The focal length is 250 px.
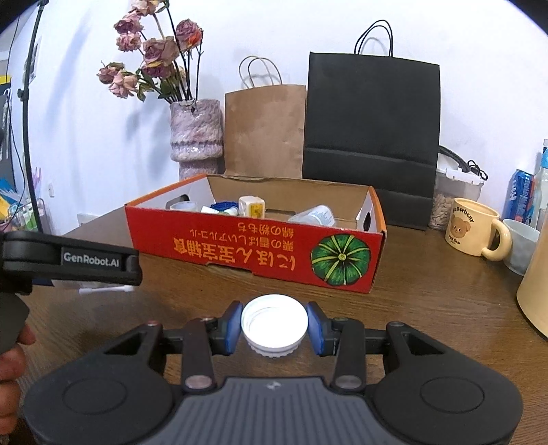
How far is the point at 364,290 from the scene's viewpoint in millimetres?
257

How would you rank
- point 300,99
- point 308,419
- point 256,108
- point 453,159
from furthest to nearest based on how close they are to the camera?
point 256,108 > point 300,99 > point 453,159 > point 308,419

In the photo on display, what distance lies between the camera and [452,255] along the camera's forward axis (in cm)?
33.9

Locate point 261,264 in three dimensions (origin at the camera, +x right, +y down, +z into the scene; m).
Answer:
(-0.015, 0.019, 0.279)

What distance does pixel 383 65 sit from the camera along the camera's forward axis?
34.6cm

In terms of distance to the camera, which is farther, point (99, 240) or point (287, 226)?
point (99, 240)

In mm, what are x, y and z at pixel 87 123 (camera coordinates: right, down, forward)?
(-813, -537, 780)

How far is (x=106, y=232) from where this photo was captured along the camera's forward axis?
40.6cm

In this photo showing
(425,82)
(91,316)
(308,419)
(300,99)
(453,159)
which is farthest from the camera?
(300,99)

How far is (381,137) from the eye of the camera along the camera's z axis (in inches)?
15.84

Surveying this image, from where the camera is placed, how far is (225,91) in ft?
1.862

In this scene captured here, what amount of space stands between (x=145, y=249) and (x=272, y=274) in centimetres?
19.0

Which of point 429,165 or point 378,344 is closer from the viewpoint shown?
point 378,344

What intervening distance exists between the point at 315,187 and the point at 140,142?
64.7 centimetres

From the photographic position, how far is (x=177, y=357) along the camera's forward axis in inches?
6.47

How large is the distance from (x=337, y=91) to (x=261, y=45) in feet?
0.898

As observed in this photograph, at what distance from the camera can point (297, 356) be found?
0.609 ft

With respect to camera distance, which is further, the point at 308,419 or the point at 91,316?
the point at 91,316

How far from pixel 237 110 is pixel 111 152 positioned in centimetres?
60.6

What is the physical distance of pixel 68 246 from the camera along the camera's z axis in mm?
97

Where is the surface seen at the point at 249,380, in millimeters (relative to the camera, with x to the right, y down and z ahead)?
(-6, 33, 57)

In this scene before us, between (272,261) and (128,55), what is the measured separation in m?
0.926
